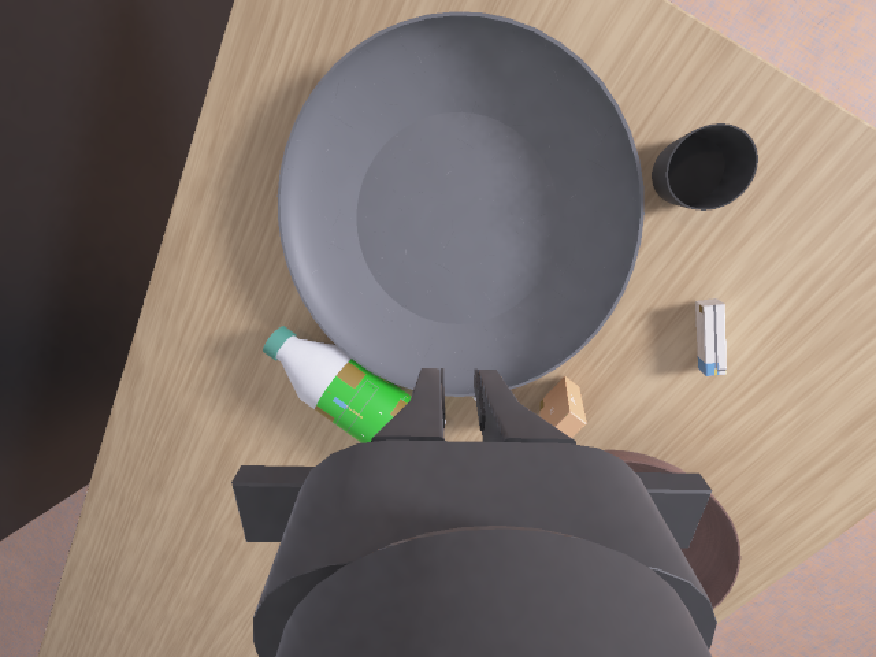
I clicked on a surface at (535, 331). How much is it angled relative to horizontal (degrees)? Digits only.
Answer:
25
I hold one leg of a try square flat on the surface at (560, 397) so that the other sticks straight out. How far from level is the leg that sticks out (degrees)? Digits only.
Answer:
0
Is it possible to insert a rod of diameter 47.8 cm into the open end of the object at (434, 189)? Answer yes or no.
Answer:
No
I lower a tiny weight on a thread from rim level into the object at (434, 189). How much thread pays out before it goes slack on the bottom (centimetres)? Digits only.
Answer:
3.5
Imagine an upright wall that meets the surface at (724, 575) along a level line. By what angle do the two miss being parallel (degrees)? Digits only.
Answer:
11
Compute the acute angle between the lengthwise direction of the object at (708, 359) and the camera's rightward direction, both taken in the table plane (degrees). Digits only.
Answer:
78
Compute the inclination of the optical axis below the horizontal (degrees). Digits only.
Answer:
68
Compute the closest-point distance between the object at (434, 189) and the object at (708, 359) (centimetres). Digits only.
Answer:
6.4
